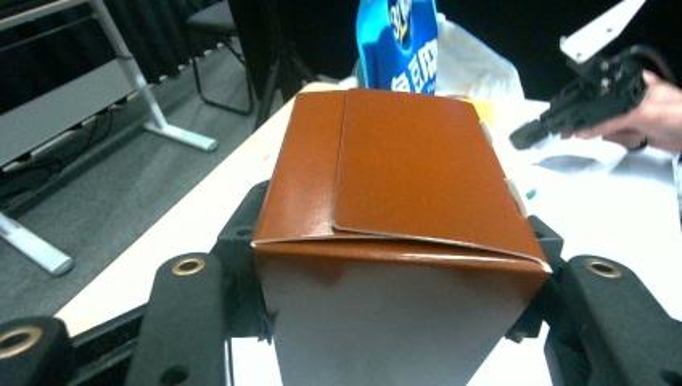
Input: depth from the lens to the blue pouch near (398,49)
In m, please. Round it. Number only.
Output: 0.33
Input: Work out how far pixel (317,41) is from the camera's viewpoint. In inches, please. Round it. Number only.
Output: 58
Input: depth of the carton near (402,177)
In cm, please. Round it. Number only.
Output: 8
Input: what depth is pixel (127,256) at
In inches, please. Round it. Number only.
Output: 17
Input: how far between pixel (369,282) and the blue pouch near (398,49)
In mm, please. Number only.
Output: 305
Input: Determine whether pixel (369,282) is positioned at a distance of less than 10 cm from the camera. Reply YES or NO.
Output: YES.
